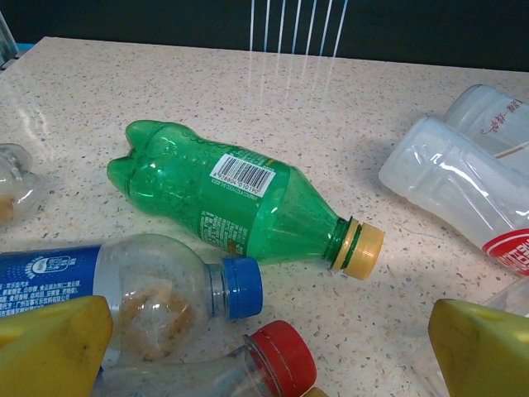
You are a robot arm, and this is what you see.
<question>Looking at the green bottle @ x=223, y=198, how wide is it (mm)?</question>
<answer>about 56 millimetres</answer>
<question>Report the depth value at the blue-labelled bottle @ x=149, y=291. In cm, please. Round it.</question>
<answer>about 13 centimetres</answer>
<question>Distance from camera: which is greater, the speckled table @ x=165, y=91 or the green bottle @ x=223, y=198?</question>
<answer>the speckled table</answer>
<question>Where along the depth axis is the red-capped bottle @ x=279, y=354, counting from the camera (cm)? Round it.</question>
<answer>about 13 centimetres</answer>
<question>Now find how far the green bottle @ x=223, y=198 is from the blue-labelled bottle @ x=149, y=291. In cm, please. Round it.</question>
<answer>about 6 centimetres</answer>
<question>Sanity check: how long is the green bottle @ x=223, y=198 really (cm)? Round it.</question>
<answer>about 16 centimetres</answer>
